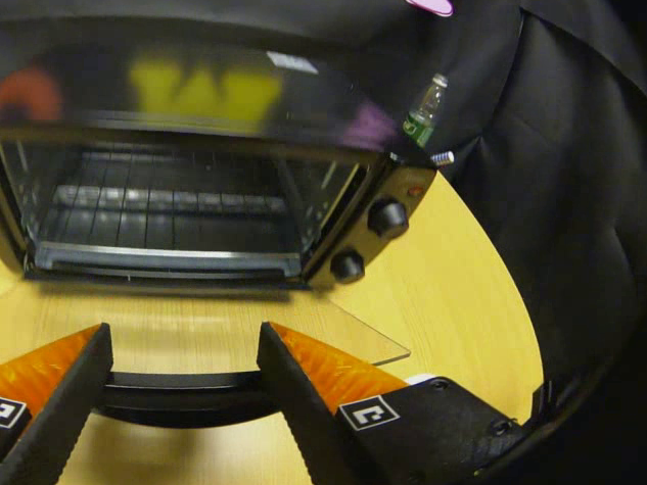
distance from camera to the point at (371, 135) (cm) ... 20
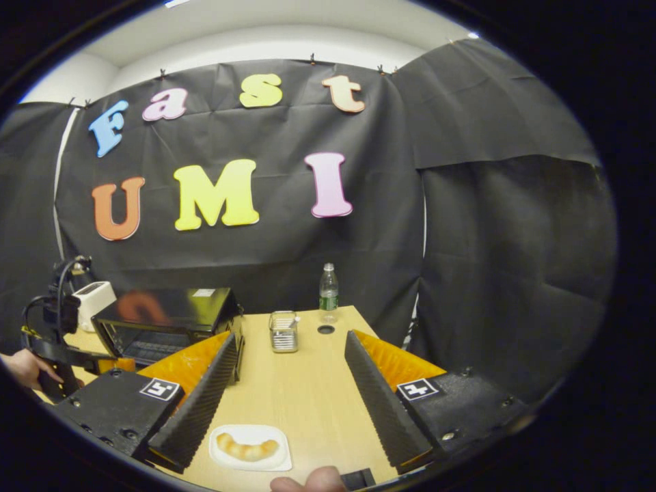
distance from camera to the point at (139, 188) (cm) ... 64
